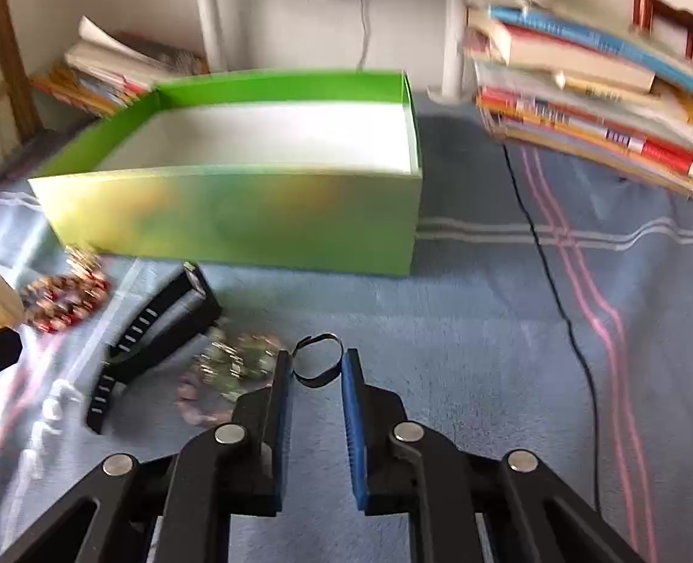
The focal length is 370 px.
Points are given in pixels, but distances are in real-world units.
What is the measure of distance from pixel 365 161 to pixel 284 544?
29.8 cm

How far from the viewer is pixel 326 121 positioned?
1.140 ft

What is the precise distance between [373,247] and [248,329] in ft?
0.277

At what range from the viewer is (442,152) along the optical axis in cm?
33.8

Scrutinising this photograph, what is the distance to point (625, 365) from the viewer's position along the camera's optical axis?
0.564ft

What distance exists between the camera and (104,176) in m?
0.190

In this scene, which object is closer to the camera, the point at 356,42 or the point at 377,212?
the point at 377,212

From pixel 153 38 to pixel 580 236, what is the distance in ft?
2.258

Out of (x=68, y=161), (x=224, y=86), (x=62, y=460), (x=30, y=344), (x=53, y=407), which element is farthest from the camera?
(x=224, y=86)

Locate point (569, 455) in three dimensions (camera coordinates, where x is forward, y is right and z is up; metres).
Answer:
(0.144, 0.109, -0.085)

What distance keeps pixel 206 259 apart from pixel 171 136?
0.212m

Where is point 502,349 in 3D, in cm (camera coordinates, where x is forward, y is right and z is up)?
(19.2, 8.6, -3.8)

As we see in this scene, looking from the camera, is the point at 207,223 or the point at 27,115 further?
the point at 27,115

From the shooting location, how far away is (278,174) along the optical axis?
0.181 metres

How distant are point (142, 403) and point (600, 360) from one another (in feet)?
0.825

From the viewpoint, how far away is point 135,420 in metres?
0.160

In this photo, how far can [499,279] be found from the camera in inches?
8.98

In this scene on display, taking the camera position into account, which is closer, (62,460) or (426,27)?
(62,460)

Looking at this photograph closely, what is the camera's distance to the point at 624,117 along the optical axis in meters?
0.277

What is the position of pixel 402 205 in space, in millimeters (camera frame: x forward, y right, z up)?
(190, 29, 39)

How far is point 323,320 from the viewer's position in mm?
207

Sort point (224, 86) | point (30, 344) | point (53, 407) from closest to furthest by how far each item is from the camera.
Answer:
1. point (53, 407)
2. point (30, 344)
3. point (224, 86)

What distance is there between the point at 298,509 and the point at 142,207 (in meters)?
0.192
